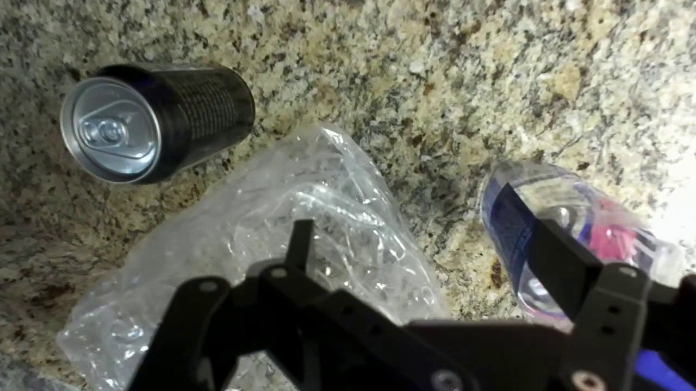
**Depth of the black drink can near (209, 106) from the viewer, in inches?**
9.3 in

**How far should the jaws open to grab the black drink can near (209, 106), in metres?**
0.063 m

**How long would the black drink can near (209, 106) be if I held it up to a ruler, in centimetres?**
12.2 cm

